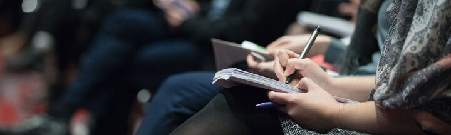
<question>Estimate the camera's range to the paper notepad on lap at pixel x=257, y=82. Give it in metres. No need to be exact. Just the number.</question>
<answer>1.33</answer>
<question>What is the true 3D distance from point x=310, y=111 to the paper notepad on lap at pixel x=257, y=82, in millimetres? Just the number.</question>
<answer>113</answer>
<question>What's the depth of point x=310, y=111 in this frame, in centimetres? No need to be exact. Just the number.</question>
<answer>130</answer>
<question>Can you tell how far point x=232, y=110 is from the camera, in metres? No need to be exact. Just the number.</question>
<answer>1.36</answer>
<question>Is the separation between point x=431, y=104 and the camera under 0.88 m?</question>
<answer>no</answer>
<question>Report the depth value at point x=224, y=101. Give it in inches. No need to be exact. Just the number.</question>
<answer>55</answer>
